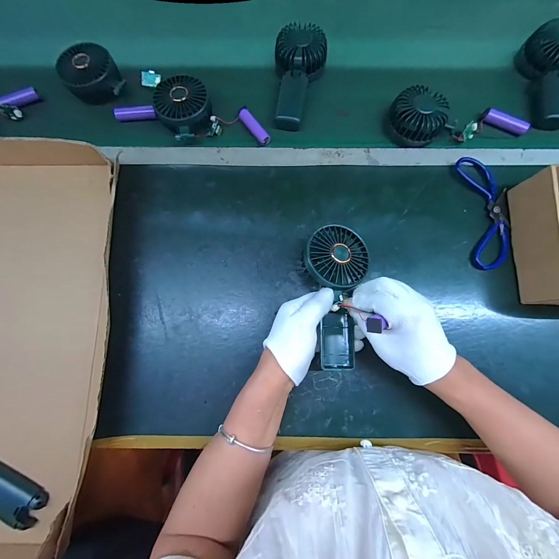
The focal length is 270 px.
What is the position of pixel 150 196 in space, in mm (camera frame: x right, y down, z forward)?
(-200, -128, 414)

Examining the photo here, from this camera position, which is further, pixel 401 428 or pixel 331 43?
pixel 331 43

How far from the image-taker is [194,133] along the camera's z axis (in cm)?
42.7

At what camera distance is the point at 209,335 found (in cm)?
37.2

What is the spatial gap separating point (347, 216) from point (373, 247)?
0.196 feet

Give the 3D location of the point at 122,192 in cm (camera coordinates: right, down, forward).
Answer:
(-24.4, -13.6, 41.5)

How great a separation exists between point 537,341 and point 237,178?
487 mm

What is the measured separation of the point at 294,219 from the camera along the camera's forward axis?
402 mm

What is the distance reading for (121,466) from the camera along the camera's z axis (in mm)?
467

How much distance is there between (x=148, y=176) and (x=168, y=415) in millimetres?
353

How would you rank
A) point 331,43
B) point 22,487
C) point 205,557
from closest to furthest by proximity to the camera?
1. point 205,557
2. point 22,487
3. point 331,43

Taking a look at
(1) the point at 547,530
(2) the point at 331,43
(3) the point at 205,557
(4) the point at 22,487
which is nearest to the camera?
(1) the point at 547,530

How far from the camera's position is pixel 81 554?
0.42 meters

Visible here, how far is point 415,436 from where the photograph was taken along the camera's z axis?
1.154 ft

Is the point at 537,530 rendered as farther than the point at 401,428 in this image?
No

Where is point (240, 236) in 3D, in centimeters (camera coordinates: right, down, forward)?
(-5.9, -6.4, 40.1)

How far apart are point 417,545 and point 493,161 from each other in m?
0.50

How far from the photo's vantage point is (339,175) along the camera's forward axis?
40.6 centimetres

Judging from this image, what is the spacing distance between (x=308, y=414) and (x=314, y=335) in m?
0.13

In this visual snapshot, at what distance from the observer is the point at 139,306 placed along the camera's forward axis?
383mm

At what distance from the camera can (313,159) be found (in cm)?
42.0

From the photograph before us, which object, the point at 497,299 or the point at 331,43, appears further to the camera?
the point at 331,43

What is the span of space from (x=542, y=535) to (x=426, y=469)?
0.07m
